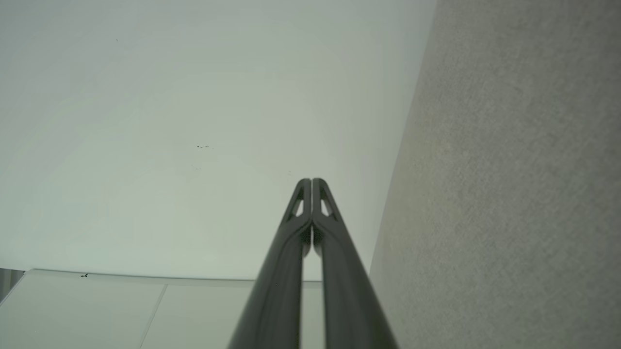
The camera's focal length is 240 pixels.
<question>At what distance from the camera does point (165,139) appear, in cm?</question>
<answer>Its depth is about 54.3 centimetres.</answer>
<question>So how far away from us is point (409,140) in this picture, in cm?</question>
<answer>Around 34.0 centimetres.</answer>
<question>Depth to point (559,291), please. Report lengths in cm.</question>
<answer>I'd say 12.8 centimetres.</answer>
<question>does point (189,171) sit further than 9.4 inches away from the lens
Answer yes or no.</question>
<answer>Yes.</answer>
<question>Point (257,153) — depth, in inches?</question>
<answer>21.9 inches, roughly.</answer>
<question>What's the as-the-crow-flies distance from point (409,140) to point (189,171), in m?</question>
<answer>About 0.509 metres, straight-line.</answer>
